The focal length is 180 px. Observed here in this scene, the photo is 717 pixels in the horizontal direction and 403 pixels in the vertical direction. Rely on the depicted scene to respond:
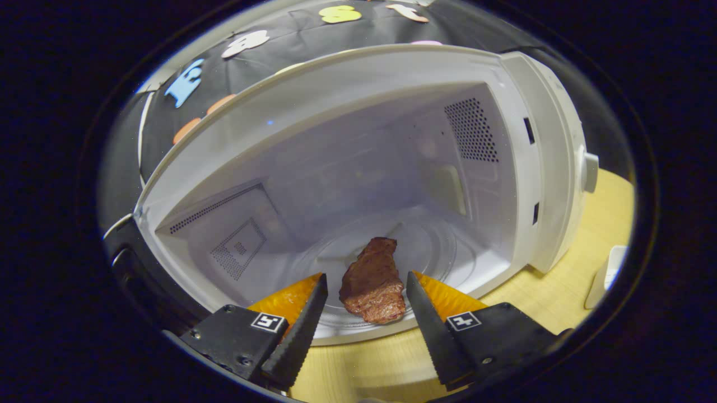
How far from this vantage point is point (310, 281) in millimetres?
128

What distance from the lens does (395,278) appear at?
174 millimetres

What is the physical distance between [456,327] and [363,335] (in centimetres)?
13.3

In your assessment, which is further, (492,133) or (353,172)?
(353,172)

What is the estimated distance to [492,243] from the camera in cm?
16.5

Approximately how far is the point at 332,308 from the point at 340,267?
0.080 meters

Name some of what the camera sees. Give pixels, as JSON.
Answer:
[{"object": "glass turntable", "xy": [442, 251]}]

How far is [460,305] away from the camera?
0.263 feet

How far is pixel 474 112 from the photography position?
0.108 meters

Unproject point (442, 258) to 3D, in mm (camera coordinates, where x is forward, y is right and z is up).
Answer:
(200, 103, -75)

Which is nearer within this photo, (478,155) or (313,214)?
(478,155)

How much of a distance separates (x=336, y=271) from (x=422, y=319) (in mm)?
174

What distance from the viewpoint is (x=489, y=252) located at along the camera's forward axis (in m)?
0.169

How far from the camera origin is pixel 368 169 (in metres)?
0.386

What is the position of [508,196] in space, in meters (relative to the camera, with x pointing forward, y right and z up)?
(0.120, 0.132, 0.010)

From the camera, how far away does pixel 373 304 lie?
0.505ft

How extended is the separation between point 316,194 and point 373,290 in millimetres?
285
